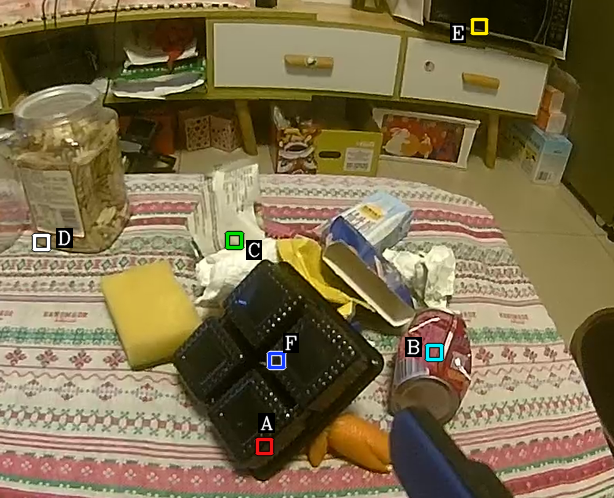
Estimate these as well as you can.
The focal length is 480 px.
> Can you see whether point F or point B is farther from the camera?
point B
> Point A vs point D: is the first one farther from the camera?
No
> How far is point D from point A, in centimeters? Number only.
31.6
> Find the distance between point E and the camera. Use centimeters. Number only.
107.3
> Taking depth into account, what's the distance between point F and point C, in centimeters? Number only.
14.5
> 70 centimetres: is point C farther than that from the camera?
No
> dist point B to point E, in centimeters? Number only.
101.8
